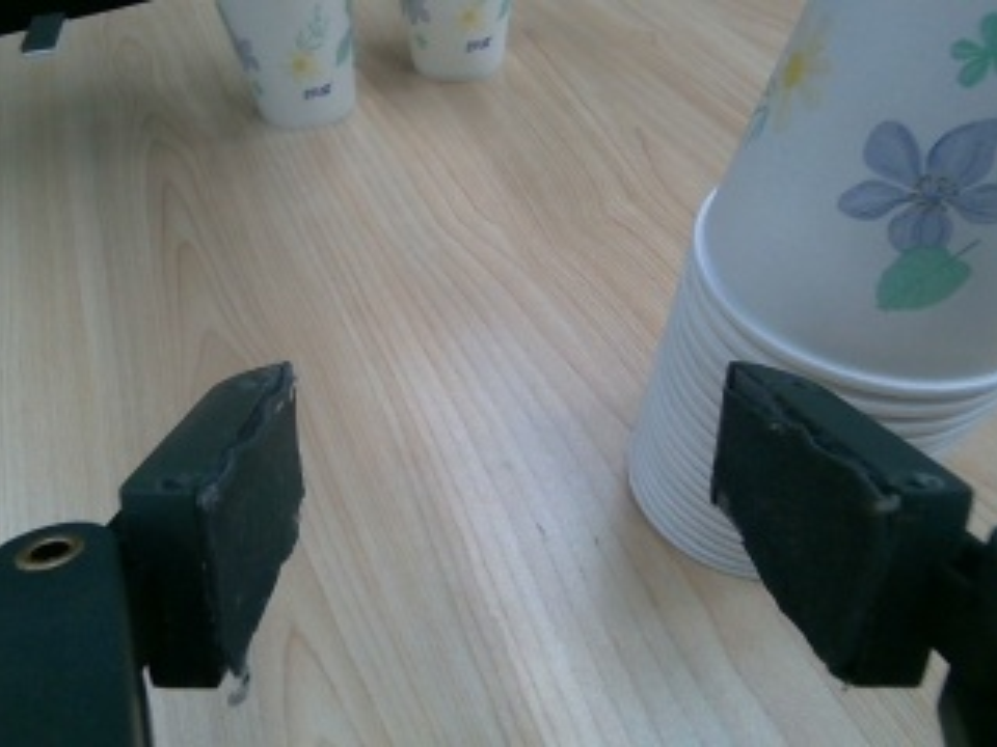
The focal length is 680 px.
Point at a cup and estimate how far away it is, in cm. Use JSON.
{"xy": [291, 35], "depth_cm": 31.4}
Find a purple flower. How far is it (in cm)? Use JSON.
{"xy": [933, 188], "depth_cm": 10.2}
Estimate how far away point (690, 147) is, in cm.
32.8
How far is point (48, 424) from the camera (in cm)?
24.6
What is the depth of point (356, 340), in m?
0.263
